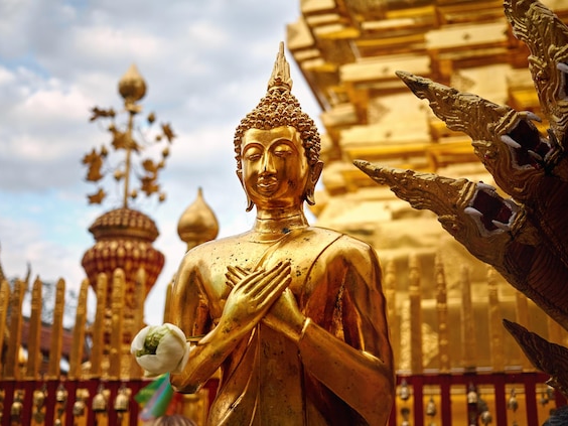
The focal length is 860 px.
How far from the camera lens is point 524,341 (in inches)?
103

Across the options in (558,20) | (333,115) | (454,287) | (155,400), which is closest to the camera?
(558,20)

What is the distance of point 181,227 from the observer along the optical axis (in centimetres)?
429

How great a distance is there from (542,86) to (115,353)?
99.4 inches

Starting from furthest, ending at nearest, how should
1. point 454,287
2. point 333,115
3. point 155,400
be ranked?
1. point 333,115
2. point 454,287
3. point 155,400

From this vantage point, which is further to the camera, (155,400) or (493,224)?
(155,400)

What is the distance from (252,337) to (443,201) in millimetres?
736

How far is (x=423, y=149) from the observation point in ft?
18.9

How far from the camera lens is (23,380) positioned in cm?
413

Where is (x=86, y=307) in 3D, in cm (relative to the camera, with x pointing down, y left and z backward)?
(47, 98, -425)

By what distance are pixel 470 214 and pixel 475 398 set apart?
1563mm

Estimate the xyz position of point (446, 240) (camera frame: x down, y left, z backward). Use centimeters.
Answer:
(16, -97, -513)

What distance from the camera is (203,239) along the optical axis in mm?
4295

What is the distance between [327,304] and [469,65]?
139 inches

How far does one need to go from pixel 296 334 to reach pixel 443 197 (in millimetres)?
590

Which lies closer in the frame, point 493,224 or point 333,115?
point 493,224

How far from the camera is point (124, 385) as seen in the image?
158 inches

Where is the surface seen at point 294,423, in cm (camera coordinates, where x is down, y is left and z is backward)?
(63, -3, -256)

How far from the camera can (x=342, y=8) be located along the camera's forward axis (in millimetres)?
6546

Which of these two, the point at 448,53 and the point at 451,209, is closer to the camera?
the point at 451,209

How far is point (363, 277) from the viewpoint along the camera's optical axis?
2748mm

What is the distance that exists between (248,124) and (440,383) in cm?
158

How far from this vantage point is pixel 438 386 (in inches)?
153
